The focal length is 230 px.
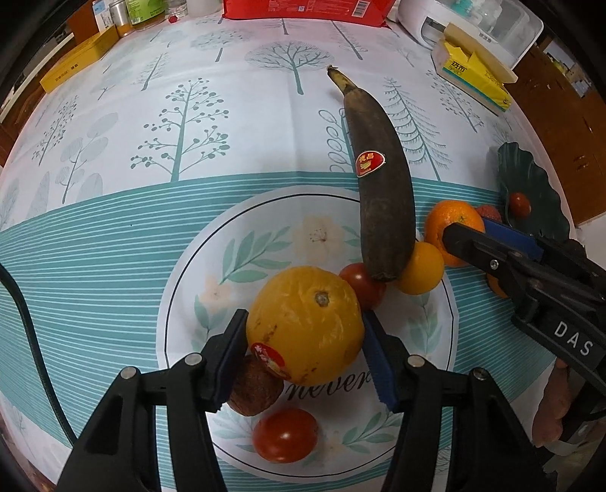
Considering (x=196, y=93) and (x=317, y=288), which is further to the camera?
(x=196, y=93)

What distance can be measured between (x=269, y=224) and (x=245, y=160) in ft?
0.167

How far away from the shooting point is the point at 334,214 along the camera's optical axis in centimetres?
14.5

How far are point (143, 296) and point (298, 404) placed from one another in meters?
0.113

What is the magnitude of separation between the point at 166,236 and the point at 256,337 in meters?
0.090

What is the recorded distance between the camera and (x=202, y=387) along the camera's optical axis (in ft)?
0.209

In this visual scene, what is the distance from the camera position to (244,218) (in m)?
0.137

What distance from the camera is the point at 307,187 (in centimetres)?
14.7

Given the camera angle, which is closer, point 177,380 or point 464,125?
point 177,380

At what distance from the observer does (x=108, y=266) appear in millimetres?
117

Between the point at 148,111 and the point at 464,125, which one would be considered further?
the point at 464,125

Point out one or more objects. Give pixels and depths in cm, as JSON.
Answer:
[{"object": "red tomato", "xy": [285, 435], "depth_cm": 8.9}, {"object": "brown nut-like fruit", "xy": [253, 393], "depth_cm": 9.0}, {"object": "tablecloth", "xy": [113, 246], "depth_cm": 12.1}]

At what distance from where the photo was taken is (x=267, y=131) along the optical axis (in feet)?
0.504

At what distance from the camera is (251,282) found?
0.423ft

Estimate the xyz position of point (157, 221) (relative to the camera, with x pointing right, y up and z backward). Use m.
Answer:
(-0.093, 0.022, -0.129)

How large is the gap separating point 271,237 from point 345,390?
0.336 ft

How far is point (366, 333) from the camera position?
3.87 inches

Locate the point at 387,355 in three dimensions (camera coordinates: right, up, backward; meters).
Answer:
(0.032, -0.037, -0.078)
